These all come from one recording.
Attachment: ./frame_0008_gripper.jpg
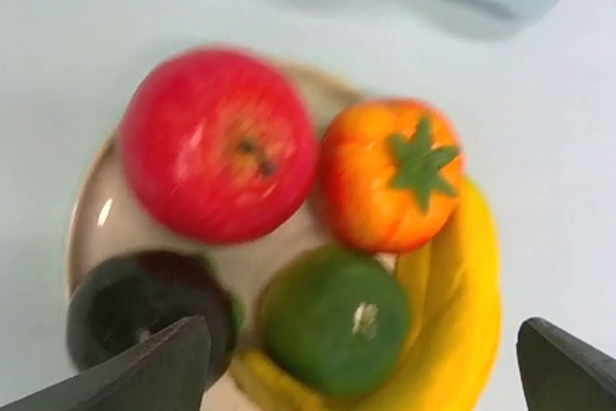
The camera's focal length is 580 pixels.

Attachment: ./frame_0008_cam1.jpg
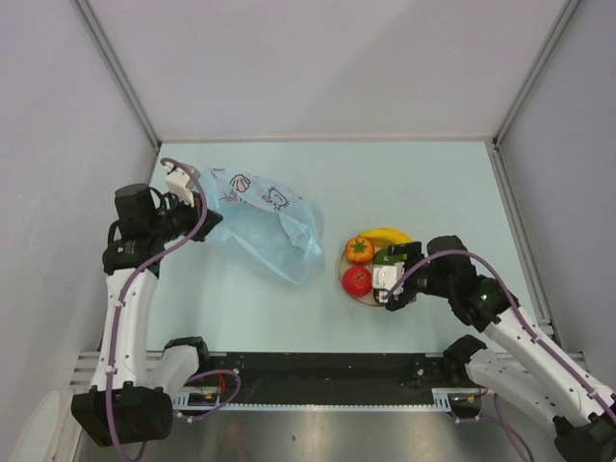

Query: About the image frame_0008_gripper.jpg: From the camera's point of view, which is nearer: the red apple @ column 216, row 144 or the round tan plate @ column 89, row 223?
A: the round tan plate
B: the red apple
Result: B
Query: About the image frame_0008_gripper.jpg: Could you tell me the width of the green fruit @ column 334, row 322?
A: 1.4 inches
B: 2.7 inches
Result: B
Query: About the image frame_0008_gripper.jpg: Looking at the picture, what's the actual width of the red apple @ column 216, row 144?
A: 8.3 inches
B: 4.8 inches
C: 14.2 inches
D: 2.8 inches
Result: D
